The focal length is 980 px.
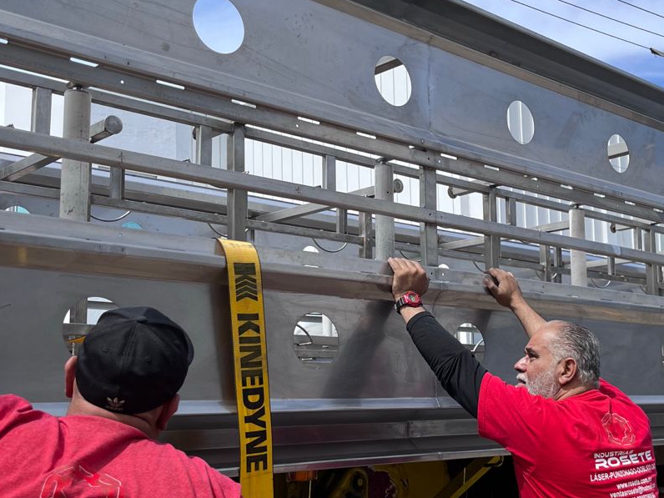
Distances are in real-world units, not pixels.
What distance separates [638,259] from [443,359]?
43.9 inches

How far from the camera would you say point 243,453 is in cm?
222

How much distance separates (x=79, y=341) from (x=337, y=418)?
2.32 feet

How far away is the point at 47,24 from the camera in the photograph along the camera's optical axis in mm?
2180

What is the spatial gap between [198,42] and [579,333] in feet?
4.29

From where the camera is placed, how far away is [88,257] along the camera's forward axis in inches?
82.7

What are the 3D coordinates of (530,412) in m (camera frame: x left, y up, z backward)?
(-0.53, -0.44, -2.57)

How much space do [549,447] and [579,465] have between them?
3.7 inches

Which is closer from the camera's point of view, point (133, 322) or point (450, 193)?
point (133, 322)

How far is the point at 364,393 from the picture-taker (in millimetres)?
2590

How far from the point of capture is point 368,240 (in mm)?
3617

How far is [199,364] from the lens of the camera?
7.42 ft

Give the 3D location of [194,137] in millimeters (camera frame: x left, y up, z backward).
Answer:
(513, 422, -3814)

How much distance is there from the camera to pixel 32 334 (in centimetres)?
203

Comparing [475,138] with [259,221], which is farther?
[259,221]

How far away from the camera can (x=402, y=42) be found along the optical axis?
2910mm

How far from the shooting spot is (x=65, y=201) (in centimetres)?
222

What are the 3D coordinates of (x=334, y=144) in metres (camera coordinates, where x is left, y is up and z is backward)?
(-0.01, 0.27, -2.59)

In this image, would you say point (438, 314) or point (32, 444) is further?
point (438, 314)

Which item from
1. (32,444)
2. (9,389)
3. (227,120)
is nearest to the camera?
(32,444)

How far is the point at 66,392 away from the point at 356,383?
32.4 inches

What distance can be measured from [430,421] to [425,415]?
3 centimetres

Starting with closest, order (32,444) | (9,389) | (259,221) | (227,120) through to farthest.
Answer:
(32,444)
(9,389)
(227,120)
(259,221)
